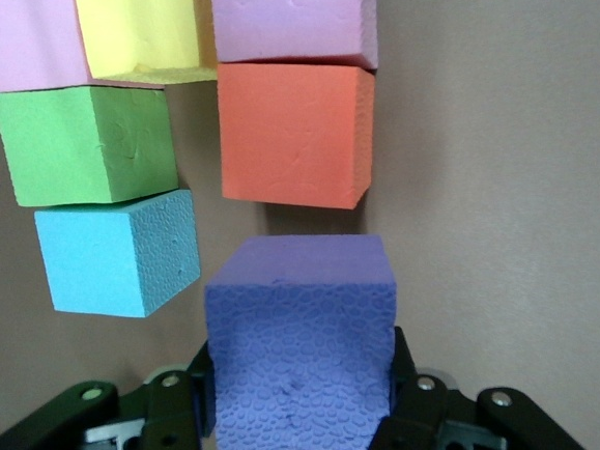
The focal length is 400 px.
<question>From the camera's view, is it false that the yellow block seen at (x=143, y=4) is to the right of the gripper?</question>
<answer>yes</answer>
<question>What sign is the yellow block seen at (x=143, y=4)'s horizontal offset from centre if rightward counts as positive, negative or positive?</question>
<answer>negative</answer>
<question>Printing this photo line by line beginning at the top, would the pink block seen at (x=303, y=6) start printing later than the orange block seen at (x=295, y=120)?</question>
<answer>no</answer>
